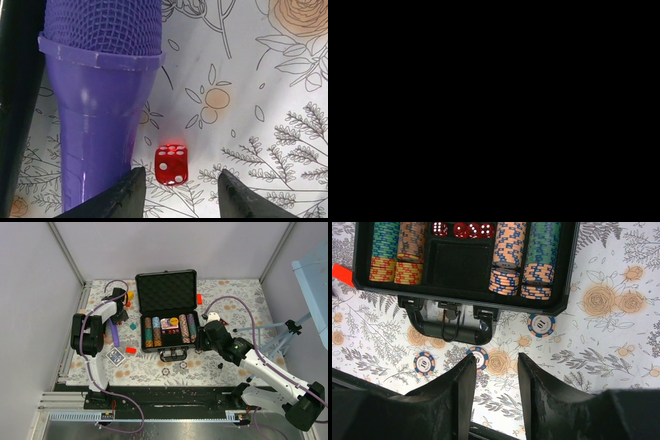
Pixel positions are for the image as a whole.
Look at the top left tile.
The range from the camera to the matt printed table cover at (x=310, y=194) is 6.6 inches.
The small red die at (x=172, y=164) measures 0.7 inches across.
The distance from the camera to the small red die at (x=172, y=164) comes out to 5.8 inches.
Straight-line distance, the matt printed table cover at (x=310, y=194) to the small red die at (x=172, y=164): 3.5 inches.
